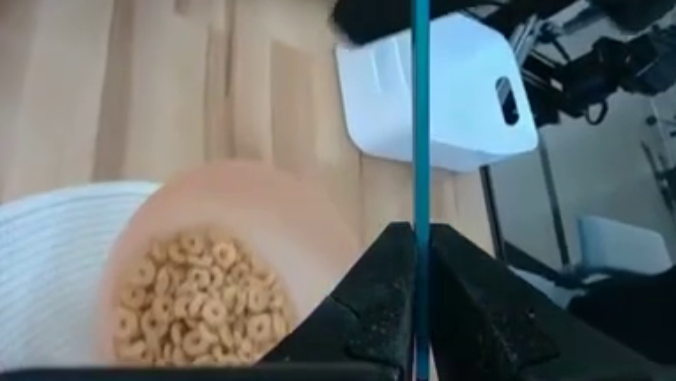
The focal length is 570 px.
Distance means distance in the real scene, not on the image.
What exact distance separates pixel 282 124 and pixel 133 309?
0.639 ft

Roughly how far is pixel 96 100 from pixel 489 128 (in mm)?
384

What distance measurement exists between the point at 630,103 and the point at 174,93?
357.8 cm

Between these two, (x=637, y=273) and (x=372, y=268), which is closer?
(x=372, y=268)

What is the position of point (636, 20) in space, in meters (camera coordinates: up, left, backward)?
(0.052, -0.091, -0.167)

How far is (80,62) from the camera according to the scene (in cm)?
36.7

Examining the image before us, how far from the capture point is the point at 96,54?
377 millimetres

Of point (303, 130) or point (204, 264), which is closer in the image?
point (204, 264)

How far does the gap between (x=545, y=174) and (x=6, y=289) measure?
2.332 meters

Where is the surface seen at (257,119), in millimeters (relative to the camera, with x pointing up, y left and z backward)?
(56, 63, -450)

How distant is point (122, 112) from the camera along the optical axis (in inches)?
14.79

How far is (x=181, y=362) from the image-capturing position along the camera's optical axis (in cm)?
32.6

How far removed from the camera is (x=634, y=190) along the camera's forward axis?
2939 millimetres

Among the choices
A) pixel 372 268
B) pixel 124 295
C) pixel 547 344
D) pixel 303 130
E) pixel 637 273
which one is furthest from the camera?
pixel 637 273

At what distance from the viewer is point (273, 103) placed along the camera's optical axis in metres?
0.467

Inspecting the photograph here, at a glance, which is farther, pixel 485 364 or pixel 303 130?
pixel 303 130

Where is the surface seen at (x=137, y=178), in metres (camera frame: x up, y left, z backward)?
(0.008, 0.126, -0.368)

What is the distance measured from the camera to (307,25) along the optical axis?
524 mm

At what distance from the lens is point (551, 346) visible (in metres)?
0.062

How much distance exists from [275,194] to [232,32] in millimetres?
172

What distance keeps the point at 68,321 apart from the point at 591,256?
86.4 cm

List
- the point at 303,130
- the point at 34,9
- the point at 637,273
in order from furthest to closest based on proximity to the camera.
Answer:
the point at 637,273 > the point at 303,130 > the point at 34,9

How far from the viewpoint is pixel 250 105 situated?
1.474 feet
